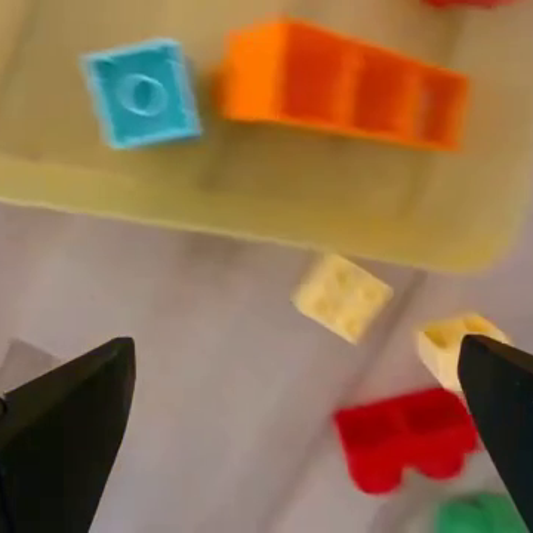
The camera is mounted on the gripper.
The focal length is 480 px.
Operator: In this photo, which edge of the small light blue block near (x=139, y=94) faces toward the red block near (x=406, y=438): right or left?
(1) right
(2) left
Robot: (1) right
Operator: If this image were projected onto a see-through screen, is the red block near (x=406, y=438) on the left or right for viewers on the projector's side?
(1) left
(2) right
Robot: (2) right
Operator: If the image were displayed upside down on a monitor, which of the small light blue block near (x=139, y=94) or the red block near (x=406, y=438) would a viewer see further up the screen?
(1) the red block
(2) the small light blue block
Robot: (1) the red block
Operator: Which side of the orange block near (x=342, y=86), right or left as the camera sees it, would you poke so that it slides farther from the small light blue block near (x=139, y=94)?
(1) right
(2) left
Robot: (2) left
